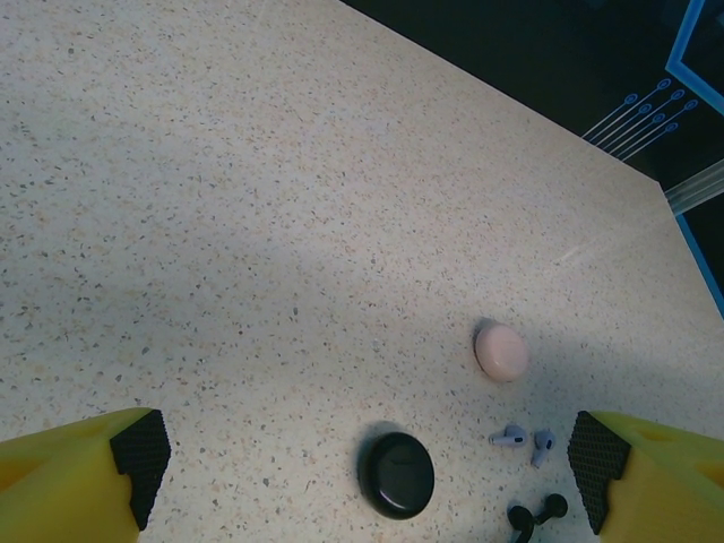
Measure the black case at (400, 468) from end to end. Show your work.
Physical size ≈ 4.8 cm
Opposite edges: (386, 516), (411, 435)
Size in pixels = √((411 - 386)² + (516 - 435)²) = 85 px
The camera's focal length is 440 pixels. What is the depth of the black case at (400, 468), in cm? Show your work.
Depth = focal length · physical size / size in pixels = 440 · 4.8 / 85 = 24.8 cm
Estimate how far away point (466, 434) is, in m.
0.323
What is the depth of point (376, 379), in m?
0.304
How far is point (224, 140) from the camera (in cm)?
33.1
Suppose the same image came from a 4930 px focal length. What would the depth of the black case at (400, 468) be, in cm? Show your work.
Depth = focal length · physical size / size in pixels = 4930 · 4.8 / 85 = 278.4 cm
